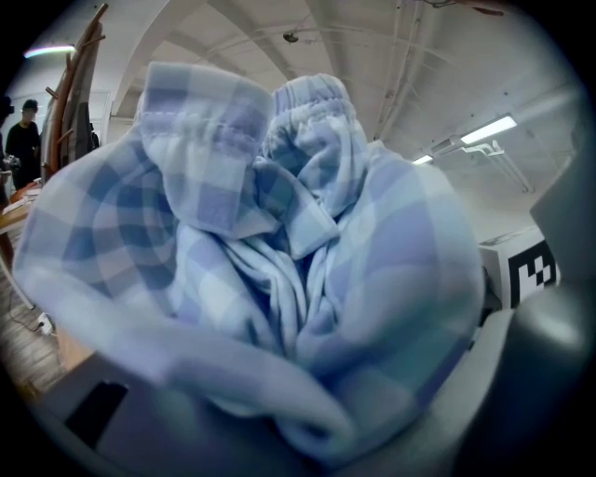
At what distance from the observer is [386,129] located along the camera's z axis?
11.296 feet
